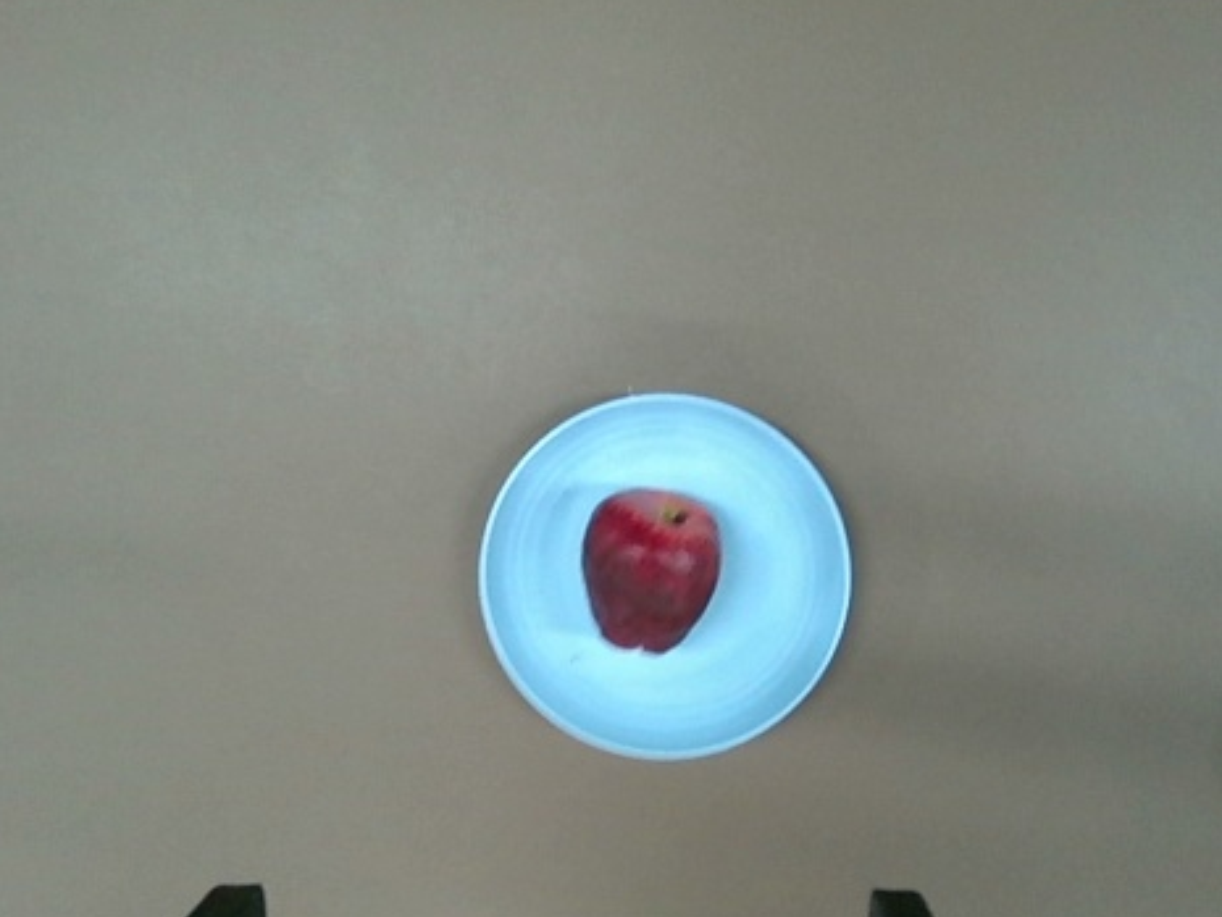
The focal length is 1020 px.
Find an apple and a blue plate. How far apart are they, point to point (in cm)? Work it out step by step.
Apple: at (653, 571), depth ≈ 48.9 cm
Blue plate: at (773, 581), depth ≈ 56.5 cm
Gap in the image plane ≈ 6.9 cm
Depth gap = 56.5 − 48.9 = 7.6 cm
Total distance = √(gap in the image plane² + depth gap²) = √(6.9² + 7.6²) = 10.3 cm
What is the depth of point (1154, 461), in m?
0.548
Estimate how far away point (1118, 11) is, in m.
0.511
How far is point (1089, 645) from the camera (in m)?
0.568
